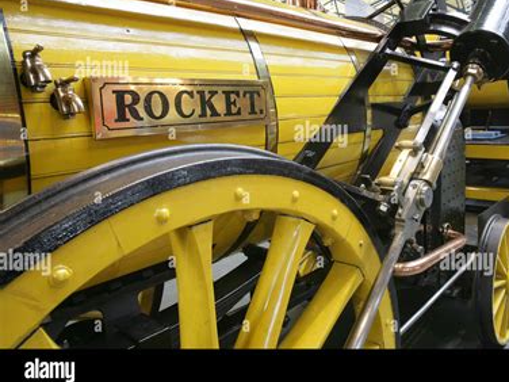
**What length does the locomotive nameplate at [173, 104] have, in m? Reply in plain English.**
around 0.49 m

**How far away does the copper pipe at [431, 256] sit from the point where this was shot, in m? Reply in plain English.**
Close to 2.13 m.

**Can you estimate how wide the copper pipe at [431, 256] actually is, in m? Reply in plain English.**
0.06 m

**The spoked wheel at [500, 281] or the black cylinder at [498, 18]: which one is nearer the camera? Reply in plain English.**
Looks like the black cylinder.

